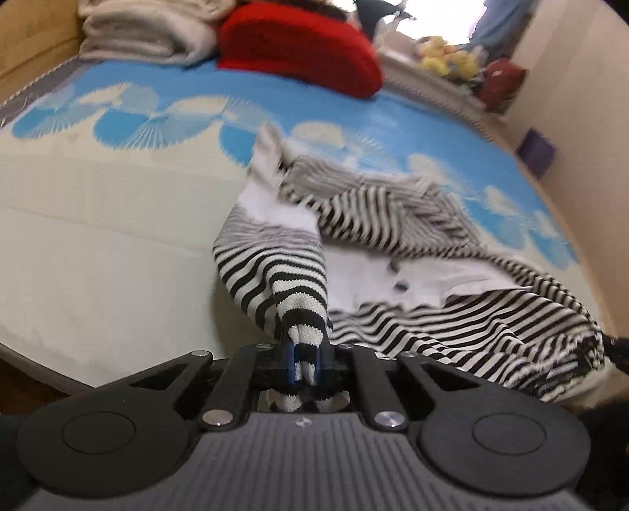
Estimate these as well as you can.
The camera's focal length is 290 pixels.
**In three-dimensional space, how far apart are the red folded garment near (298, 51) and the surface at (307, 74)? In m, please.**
About 0.092 m.

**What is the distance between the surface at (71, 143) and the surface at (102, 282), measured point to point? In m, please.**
That's roughly 0.348 m.

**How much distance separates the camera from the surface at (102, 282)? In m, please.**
It's roughly 0.273 m from the lens.

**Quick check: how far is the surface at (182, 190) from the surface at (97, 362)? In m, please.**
~0.269 m

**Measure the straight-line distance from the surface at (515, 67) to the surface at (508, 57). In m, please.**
I get 0.295 m.

